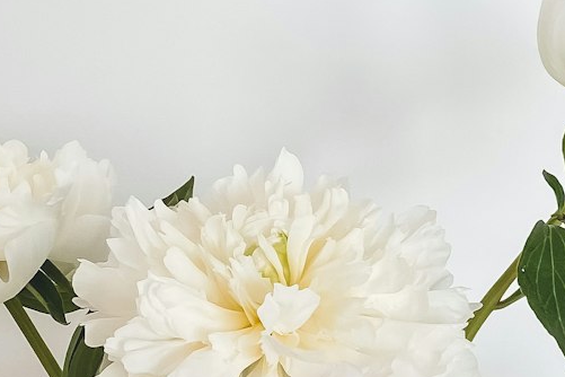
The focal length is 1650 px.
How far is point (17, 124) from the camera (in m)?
0.737
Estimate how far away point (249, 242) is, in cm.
54.8
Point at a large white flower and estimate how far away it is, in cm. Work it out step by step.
Pixel: (271, 334)
Edge pixels: (90, 342), (464, 322)
Span in the image = √((464 - 90)² + (342 - 322)²) = 375 px
True span ≈ 12.3 cm
Depth = focal length · true span / span in the image = 1650 · 12.3 / 375 = 54.1 cm
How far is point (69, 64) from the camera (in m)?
0.738
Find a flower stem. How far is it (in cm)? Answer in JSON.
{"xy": [510, 278], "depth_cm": 63.1}
